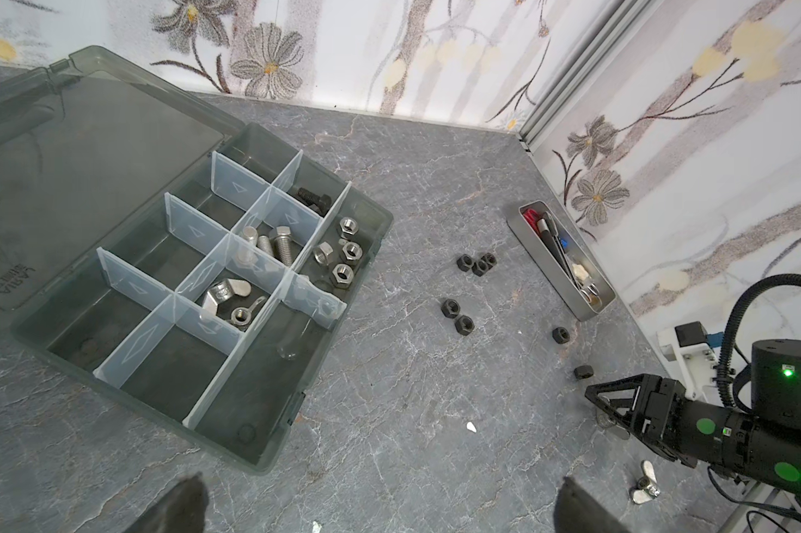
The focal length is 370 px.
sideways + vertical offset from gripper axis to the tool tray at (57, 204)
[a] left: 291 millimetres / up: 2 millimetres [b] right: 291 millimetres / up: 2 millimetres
a
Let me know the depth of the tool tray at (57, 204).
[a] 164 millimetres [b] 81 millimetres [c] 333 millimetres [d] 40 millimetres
c
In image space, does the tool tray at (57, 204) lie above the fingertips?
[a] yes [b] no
a
